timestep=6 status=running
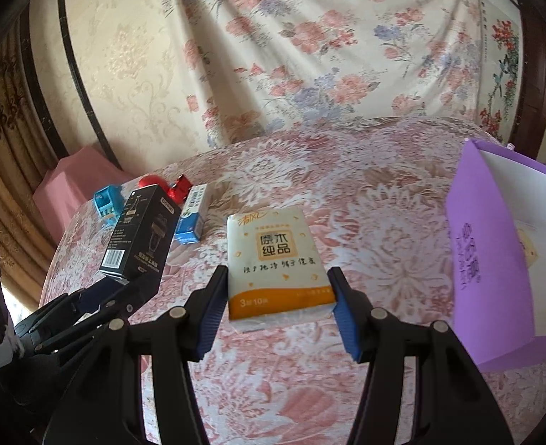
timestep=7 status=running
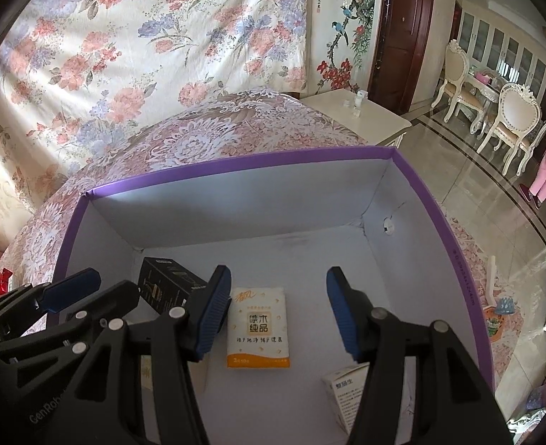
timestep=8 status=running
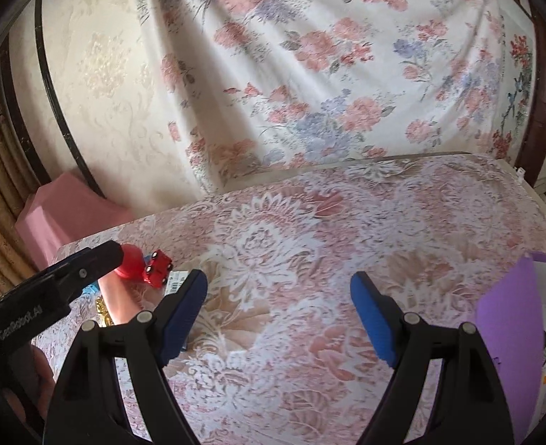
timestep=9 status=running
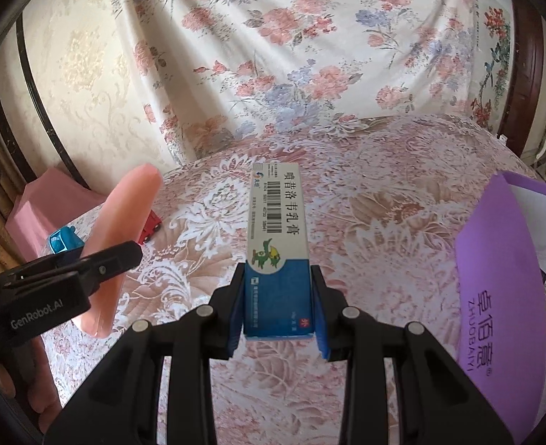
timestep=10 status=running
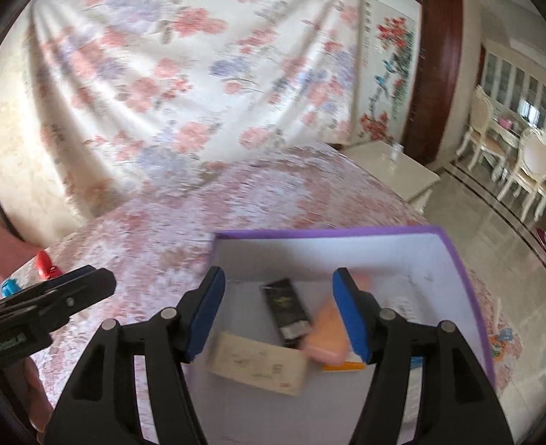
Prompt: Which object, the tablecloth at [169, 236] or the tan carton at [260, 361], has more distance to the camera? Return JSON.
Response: {"result": "tablecloth"}

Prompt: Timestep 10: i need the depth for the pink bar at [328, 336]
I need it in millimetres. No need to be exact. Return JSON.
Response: {"result_mm": 190}

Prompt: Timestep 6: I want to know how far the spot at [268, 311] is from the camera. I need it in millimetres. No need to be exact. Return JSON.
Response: {"result_mm": 94}

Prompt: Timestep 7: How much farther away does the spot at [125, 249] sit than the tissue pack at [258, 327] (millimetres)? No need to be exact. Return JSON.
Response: {"result_mm": 48}

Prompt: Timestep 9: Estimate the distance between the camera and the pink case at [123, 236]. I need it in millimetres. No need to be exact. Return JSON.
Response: {"result_mm": 129}

